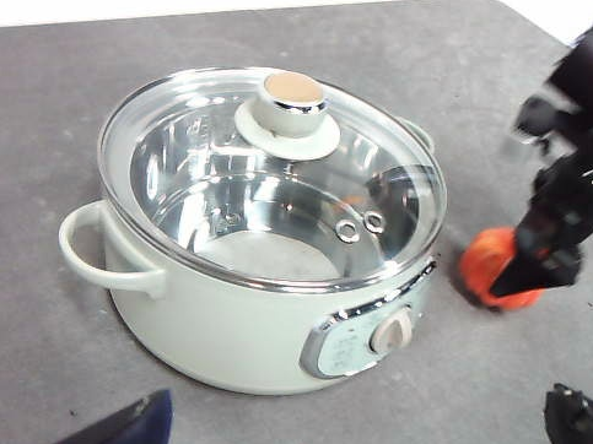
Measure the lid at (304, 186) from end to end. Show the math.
Real size ≈ 23.7 cm
Edge pixels: (99, 141), (442, 217)
Apparent size = √((442 − 99)² + (217 − 141)²) = 351 px
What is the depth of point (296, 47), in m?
0.824
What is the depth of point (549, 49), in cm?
102.8
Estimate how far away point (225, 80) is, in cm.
44.5
